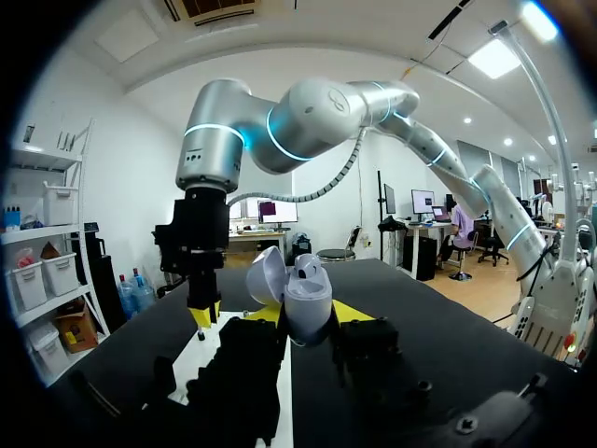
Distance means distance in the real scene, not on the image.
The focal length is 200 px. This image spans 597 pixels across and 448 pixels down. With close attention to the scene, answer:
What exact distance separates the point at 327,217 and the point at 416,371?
8.814 feet

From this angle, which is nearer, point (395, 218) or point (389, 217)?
point (389, 217)

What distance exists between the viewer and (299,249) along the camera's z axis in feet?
8.097

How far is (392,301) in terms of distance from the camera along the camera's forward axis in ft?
1.191

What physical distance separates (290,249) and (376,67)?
2.521 meters

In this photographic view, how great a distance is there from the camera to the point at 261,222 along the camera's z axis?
8.110ft

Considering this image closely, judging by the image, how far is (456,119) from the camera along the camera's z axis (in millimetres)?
2126

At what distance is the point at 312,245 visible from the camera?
2809mm

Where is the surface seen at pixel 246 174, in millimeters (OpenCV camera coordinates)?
(-903, -794, 2741)

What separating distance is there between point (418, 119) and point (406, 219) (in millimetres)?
1671

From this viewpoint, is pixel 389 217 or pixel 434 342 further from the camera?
pixel 389 217

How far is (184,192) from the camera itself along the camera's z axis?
2.713 metres

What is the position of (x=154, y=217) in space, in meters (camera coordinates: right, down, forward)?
(-2.010, -0.128, 2.002)

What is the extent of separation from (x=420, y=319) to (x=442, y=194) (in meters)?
3.280

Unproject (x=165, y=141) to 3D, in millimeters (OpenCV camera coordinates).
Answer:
(-2085, -1266, 2120)

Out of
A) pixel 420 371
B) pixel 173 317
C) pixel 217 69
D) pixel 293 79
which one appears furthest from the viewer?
pixel 293 79

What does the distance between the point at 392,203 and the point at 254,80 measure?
220.5cm

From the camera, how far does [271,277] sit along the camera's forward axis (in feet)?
0.368

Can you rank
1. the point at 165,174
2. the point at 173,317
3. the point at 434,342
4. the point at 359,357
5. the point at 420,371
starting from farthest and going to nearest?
the point at 165,174
the point at 173,317
the point at 434,342
the point at 420,371
the point at 359,357

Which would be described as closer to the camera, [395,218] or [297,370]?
[297,370]

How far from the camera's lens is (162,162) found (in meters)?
2.131

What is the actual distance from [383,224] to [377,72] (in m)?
1.778

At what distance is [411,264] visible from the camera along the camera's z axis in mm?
2197
